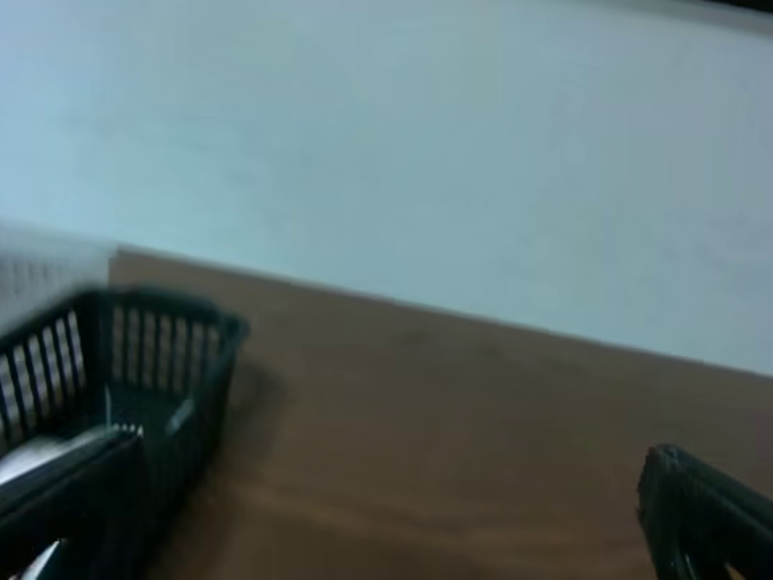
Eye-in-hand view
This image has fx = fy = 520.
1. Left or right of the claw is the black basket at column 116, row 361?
Left, as far as I can tell.
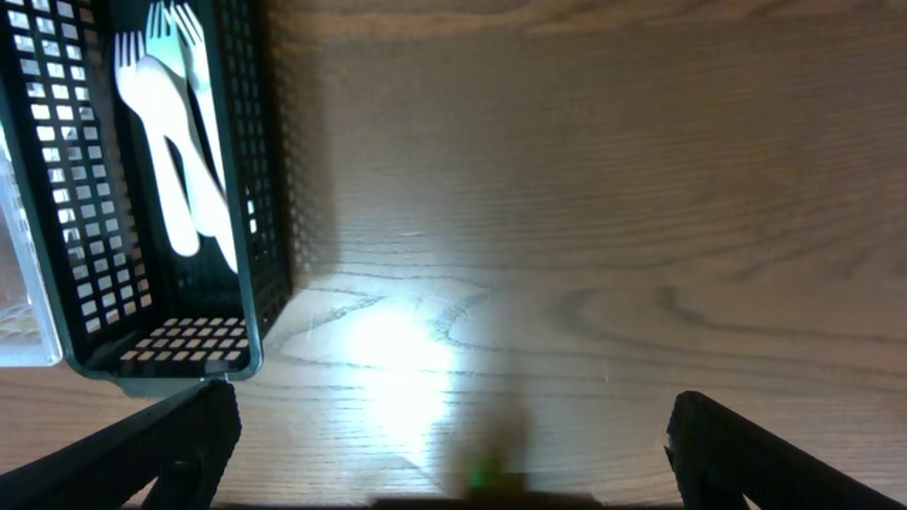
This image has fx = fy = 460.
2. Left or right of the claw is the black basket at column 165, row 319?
Left, as far as I can tell.
